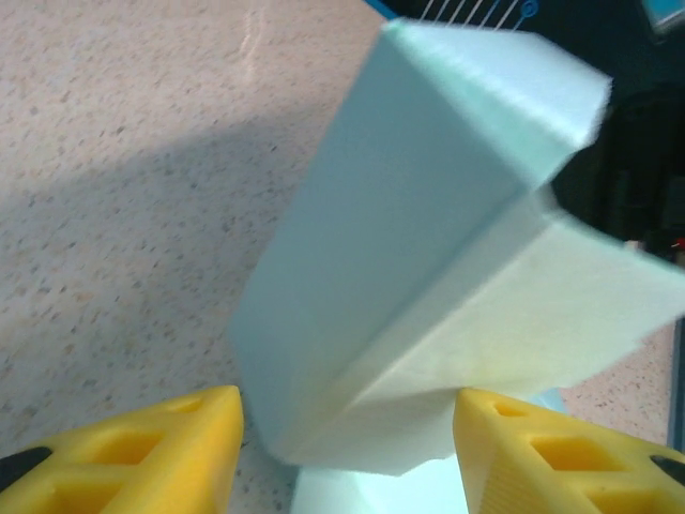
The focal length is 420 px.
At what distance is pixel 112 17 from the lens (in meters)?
0.326

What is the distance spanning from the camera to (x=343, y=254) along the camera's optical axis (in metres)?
0.086

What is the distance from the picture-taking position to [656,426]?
30.3 cm

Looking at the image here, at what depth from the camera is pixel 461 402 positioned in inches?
3.47

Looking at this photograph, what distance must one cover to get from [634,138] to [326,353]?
151 mm

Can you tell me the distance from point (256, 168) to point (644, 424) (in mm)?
336

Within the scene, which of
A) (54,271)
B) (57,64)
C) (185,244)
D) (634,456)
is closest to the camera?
(634,456)

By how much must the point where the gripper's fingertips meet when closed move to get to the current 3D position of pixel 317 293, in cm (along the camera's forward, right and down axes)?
(0.1, -0.7, -2.6)

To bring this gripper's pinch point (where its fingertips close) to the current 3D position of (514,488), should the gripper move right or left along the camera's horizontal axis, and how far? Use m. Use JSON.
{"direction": "right", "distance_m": 0.025}

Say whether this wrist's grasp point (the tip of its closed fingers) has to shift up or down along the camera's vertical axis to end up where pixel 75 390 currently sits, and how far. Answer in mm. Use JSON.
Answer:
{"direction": "down", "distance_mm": 24}

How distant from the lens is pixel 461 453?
3.49 inches

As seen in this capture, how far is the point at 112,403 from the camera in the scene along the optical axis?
0.182m

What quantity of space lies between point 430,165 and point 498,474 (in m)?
0.053

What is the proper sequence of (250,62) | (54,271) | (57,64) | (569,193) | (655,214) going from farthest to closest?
(250,62), (57,64), (54,271), (569,193), (655,214)

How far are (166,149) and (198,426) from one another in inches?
9.55

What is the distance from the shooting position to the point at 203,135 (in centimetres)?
29.3

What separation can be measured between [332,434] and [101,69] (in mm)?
307

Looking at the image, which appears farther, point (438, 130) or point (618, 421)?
point (618, 421)

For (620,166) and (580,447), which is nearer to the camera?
(580,447)

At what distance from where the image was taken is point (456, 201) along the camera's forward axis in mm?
65

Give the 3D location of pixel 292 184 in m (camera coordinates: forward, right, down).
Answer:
(0.299, -0.036, -0.051)

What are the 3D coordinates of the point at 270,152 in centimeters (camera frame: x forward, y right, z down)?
(30.8, -5.3, -7.7)

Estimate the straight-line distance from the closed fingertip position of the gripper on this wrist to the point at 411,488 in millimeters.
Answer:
83

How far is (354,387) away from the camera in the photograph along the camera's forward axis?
8.8cm

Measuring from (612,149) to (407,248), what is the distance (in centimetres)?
14.0

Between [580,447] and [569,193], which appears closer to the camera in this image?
[580,447]

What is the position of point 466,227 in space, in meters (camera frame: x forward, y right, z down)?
(0.064, 0.019, -0.004)
